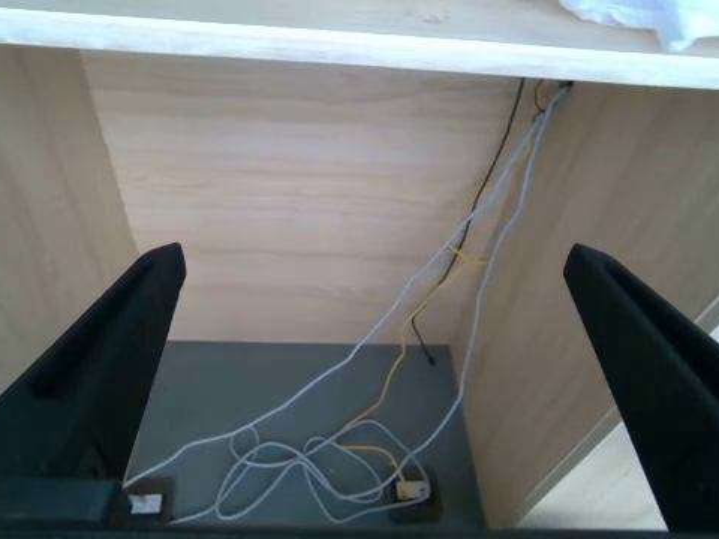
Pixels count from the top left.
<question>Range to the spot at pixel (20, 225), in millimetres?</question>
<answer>about 649 mm</answer>
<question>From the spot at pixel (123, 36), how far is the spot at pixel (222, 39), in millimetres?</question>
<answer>about 51 mm</answer>
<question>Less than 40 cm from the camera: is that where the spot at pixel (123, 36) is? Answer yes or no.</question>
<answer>yes</answer>
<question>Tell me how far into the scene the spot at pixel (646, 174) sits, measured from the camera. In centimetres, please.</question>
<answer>about 63.8 cm</answer>
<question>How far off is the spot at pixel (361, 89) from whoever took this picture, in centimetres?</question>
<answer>about 85.0 cm</answer>
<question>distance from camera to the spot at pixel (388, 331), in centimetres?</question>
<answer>about 130.7 cm</answer>
